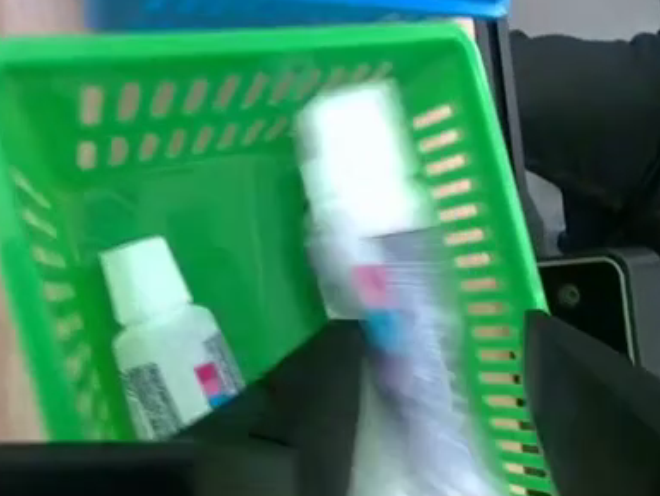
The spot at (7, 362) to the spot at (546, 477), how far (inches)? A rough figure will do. About 5 in.
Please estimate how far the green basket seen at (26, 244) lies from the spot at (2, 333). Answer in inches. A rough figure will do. About 2 in.
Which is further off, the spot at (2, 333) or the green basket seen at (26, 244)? The spot at (2, 333).
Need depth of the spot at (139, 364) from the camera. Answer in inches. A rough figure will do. About 5 in.
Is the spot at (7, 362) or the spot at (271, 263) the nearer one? The spot at (7, 362).
